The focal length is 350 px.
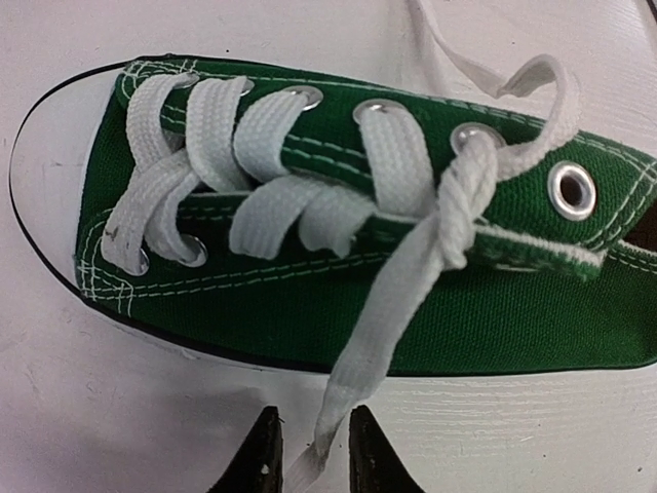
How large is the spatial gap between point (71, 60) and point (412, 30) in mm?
169

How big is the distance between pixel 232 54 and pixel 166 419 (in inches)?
5.67

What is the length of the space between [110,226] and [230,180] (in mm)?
30

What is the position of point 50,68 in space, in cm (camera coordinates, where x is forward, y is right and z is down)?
(13.6, -14.7, -9.4)

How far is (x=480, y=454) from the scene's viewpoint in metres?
0.10

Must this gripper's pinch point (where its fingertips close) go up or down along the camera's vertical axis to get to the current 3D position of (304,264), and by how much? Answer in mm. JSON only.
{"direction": "up", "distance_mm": 47}

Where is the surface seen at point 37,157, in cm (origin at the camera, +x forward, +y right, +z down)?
(8.2, -8.7, -2.5)

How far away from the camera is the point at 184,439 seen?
109 millimetres

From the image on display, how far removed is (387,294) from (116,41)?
174 mm

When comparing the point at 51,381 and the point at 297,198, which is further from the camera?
the point at 51,381

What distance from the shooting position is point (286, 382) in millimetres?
109

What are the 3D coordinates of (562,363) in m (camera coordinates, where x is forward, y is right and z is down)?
(0.074, 0.064, 0.033)

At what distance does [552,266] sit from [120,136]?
3.75 inches

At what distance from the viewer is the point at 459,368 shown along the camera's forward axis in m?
0.08

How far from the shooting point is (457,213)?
0.04 meters

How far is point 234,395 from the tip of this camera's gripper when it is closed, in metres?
0.03

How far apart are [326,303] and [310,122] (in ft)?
0.13

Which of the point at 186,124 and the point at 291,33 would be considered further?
the point at 291,33

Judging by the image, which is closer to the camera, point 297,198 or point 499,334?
point 297,198

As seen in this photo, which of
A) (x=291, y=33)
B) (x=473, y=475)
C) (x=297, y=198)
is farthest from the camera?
(x=291, y=33)

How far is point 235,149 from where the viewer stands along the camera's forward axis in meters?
0.06

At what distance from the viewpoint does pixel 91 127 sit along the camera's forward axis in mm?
78

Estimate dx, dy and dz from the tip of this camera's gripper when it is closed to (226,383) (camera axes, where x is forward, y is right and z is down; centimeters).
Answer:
(1.7, -3.2, -0.3)

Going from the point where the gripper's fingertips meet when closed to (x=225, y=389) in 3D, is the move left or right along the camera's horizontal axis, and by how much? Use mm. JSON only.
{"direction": "left", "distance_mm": 33}

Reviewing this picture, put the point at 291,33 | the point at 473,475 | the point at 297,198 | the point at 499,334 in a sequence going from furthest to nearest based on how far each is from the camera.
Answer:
the point at 291,33, the point at 473,475, the point at 499,334, the point at 297,198

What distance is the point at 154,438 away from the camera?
110mm

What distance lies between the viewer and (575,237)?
45 millimetres
